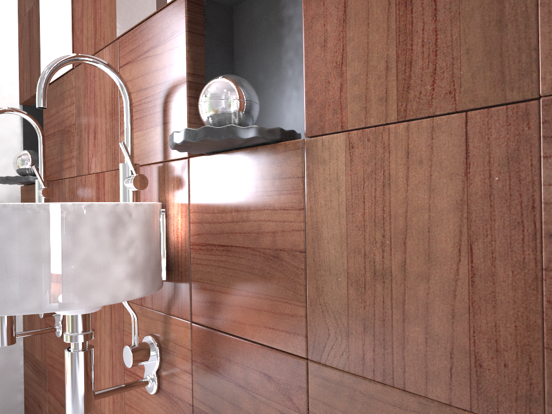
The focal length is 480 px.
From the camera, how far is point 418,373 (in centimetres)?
55

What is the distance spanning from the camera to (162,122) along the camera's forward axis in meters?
1.00

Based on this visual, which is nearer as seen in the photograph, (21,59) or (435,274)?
(435,274)

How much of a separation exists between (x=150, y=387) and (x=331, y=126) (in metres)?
0.72

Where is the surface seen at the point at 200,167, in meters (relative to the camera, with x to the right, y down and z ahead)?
(-0.14, -0.07, 0.89)

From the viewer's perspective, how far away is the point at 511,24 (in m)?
0.47

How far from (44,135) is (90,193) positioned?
1.53ft

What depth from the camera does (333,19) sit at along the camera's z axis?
0.64 m

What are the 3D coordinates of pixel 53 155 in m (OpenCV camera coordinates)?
(-0.72, -0.17, 1.55)

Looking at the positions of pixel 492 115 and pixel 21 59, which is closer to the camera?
pixel 492 115

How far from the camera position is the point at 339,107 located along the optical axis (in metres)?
0.63

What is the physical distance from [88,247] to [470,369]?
0.57 m

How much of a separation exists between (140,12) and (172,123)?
29 cm

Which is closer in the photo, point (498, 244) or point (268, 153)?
point (498, 244)

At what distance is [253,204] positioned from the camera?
77 cm

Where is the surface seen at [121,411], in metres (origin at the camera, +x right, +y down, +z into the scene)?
(-0.38, 0.50, 1.18)

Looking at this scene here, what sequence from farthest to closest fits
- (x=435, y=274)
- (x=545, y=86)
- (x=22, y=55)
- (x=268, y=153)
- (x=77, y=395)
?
(x=22, y=55) > (x=77, y=395) > (x=268, y=153) > (x=435, y=274) > (x=545, y=86)

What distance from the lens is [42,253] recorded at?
28.2 inches

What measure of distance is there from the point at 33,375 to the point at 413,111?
177cm

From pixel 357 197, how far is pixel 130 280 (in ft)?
1.39

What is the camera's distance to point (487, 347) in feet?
1.60

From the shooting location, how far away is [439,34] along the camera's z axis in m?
0.52

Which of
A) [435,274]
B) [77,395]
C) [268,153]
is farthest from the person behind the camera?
[77,395]
